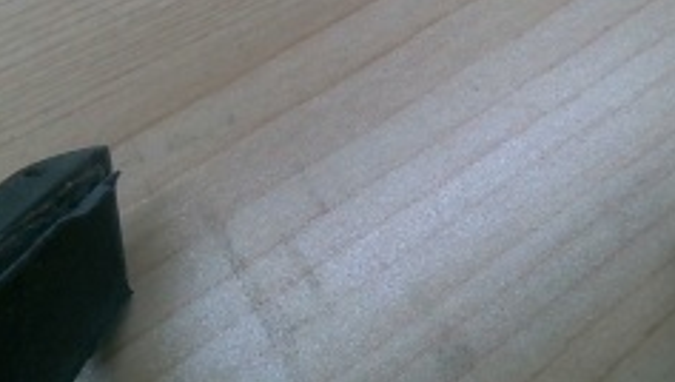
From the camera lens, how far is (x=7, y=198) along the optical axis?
72 millimetres

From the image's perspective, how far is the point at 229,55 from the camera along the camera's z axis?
0.115m

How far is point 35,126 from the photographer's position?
11.1 centimetres

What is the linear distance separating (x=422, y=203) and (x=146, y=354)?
0.049 m

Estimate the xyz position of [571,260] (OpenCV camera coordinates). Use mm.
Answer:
(37, 11, 99)

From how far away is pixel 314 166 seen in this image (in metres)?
0.106

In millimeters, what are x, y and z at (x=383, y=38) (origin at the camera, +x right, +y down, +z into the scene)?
(9, -29, 115)

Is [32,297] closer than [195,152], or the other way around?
[32,297]

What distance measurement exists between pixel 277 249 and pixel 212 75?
36 mm

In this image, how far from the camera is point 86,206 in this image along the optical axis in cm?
7.7

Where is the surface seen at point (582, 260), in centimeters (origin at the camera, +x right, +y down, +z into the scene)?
(3.9, 1.1, 9.9)

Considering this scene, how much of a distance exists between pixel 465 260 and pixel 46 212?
0.061m

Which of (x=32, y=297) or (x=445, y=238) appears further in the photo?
(x=445, y=238)

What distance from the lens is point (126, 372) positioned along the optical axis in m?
0.096

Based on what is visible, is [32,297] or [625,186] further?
[625,186]

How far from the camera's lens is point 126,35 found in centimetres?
11.7

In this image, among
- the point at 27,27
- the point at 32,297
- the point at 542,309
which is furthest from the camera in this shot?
the point at 27,27

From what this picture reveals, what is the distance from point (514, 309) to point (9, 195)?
0.072 meters

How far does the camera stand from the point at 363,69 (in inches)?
4.44

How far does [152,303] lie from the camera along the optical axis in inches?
3.91

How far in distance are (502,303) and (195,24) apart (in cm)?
7.5

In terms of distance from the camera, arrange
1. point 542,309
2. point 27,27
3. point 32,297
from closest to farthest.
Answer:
point 32,297 → point 542,309 → point 27,27
